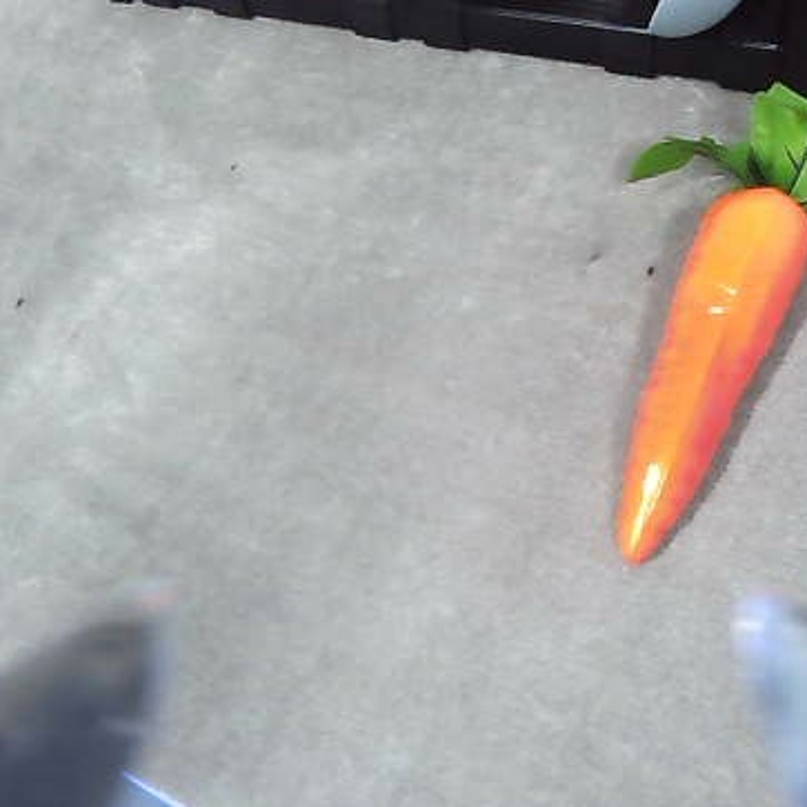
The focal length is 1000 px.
Along the tool axis, the carrot sits beyond the tool tip by 0.232 metres.
The arm's lateral step to align the jaws with the carrot is 0.100 metres right.
